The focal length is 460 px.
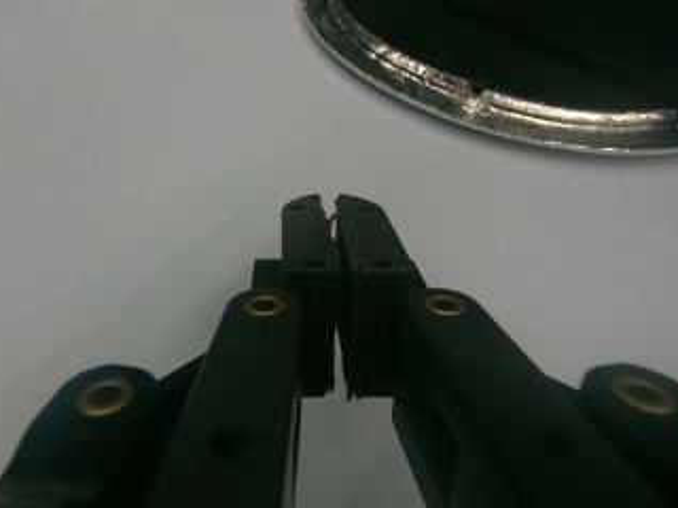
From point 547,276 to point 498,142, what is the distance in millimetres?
52

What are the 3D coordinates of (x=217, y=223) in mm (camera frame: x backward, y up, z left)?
(-141, 10, 38)

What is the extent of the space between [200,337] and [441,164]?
0.096 metres

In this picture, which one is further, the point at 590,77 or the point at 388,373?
the point at 590,77

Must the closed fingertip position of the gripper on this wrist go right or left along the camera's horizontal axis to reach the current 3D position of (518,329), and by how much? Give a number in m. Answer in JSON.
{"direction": "right", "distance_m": 0.053}

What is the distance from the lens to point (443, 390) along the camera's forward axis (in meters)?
0.063

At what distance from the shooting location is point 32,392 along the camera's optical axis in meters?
0.111

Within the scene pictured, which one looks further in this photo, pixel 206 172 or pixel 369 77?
pixel 369 77

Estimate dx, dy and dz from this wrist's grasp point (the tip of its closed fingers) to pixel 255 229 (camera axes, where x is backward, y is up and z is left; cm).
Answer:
(-3.3, 0.3, 2.1)

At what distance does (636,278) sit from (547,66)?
0.090m

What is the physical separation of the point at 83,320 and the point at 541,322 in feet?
0.414

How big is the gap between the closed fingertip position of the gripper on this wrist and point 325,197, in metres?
0.042

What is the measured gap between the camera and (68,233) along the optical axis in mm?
136

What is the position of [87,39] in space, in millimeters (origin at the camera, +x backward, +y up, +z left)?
(-184, 91, 106)

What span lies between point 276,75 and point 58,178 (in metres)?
0.088

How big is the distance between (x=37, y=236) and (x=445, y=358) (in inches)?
5.14

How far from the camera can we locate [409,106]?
0.562 feet

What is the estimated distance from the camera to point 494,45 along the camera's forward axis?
189mm

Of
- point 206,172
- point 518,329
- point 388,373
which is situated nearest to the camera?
point 388,373

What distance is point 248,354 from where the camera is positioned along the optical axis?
0.063m

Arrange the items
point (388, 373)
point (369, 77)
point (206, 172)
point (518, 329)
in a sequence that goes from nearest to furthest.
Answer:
point (388, 373)
point (518, 329)
point (206, 172)
point (369, 77)

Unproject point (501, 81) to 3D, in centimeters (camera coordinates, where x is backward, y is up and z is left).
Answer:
(-17.7, 6.5, -6.0)

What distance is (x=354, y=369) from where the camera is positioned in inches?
3.35

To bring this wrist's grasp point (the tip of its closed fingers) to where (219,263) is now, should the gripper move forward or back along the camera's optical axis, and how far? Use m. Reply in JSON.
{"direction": "forward", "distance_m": 0.026}

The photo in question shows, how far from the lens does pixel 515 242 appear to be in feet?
0.470

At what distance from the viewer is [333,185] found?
0.150 m
